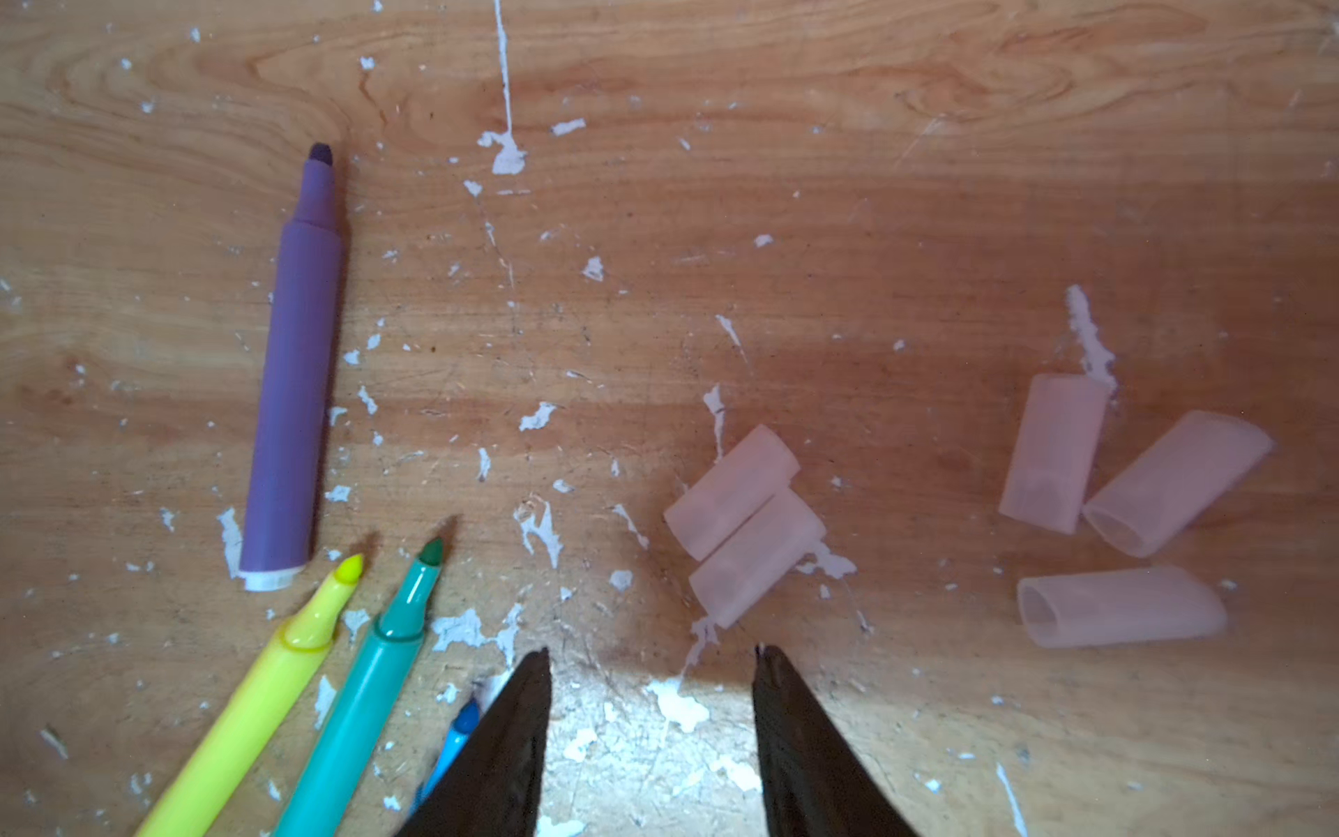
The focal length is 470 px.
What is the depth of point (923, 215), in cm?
13.4
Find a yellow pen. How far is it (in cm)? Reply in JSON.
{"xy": [197, 803], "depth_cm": 13.0}
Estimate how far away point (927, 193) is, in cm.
13.4
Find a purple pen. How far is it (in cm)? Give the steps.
Pixel: (281, 501)
Edges: (270, 589), (325, 145)
Span in the image = sqrt((325 - 270)^2 + (589 - 145)^2) = 447 px
True span: about 12.4 cm
Depth = focal length * true span / span in the image = 470 * 12.4 / 447 = 13.0 cm
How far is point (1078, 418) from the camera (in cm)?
11.6
